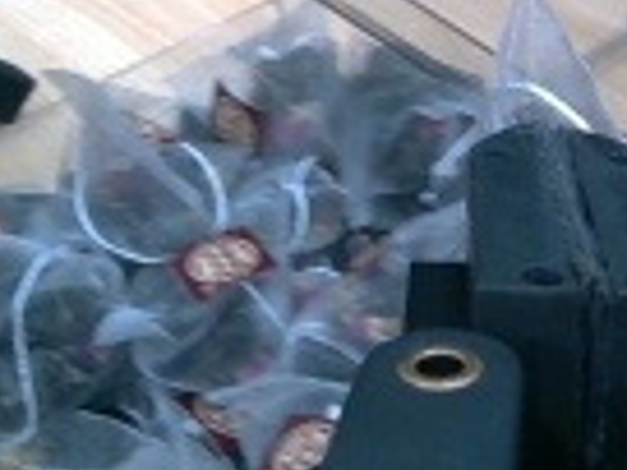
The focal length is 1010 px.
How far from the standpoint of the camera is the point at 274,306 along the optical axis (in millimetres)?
227

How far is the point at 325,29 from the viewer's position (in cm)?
28.4

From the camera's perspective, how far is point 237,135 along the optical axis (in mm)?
269

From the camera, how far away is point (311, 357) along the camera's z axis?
224 millimetres

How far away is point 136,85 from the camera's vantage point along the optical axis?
0.278m

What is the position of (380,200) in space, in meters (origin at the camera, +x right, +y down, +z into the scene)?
(0.018, -0.009, 0.259)

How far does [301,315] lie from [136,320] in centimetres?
3.6

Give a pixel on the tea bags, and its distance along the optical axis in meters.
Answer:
(186, 260), 0.233 meters

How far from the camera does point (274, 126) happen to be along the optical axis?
26.5 centimetres

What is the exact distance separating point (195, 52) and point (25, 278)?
8.1 centimetres

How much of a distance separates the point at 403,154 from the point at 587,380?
0.173 metres

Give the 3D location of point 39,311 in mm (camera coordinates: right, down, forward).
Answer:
(-58, 16, 231)

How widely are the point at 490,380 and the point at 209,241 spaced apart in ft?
0.547

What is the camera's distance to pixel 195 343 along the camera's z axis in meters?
0.224

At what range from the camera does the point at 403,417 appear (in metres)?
0.070

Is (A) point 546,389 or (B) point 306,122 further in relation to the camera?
(B) point 306,122

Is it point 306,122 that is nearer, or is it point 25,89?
point 306,122

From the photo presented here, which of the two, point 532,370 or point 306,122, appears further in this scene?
point 306,122
